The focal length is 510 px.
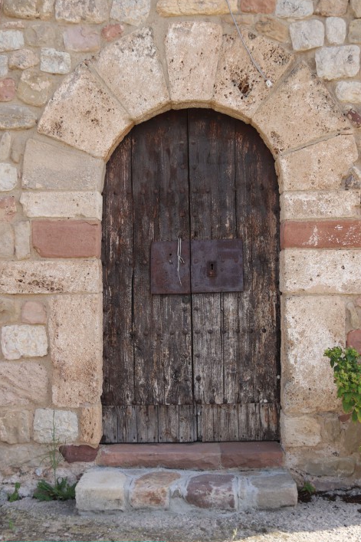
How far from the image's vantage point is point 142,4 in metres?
2.91

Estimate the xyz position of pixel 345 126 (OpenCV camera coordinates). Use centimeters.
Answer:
(92, -80, 287)

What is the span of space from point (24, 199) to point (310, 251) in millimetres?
1640

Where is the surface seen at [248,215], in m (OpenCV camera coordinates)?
(0.41, -0.33, 3.08)

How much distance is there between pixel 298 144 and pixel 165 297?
1.17m

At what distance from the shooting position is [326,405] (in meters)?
2.86

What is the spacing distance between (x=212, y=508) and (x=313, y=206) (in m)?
1.71

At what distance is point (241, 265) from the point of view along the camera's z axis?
3.06 m

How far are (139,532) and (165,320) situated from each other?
116 centimetres

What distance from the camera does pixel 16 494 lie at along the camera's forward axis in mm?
2852

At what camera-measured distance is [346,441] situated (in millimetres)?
2847

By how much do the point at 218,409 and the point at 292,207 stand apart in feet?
4.19

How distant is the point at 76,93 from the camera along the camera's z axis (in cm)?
293

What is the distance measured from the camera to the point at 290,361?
2.88 meters

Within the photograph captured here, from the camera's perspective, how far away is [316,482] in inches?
112

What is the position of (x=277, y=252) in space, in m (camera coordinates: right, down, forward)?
(0.58, -0.11, 3.06)

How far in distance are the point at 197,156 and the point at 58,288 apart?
44.6 inches

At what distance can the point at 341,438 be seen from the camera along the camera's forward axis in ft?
9.36
